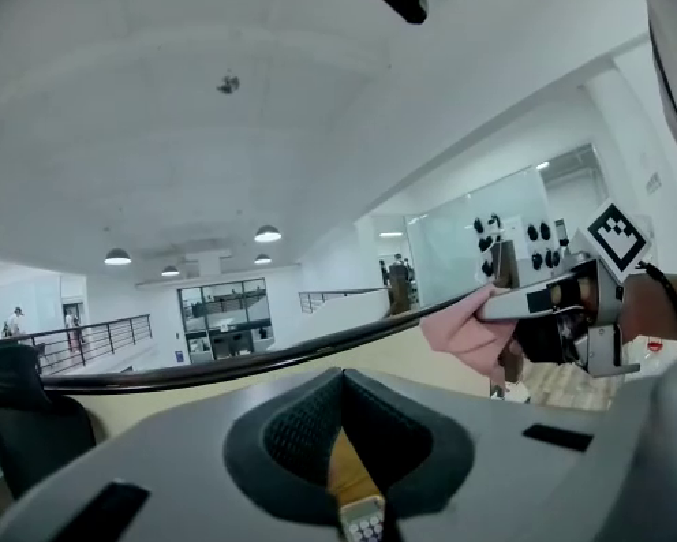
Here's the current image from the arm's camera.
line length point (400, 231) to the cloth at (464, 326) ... 4.38 m.
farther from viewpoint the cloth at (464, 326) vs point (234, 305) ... Point (234, 305).
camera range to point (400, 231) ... 4.31 m.
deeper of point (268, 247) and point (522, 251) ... Point (268, 247).
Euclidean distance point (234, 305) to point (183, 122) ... 5.05 m.
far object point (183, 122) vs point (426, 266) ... Point (426, 266).
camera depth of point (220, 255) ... 5.52 m.
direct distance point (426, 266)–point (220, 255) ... 5.51 m.
